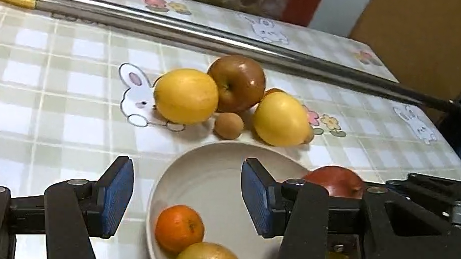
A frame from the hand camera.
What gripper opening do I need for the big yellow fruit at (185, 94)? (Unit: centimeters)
6.1 centimeters
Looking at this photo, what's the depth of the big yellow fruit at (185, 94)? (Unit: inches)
13.4 inches
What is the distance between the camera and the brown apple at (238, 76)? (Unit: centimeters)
38.2 centimeters
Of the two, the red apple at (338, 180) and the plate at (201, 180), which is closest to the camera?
the red apple
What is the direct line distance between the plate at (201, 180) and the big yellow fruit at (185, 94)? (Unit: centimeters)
8.0 centimeters
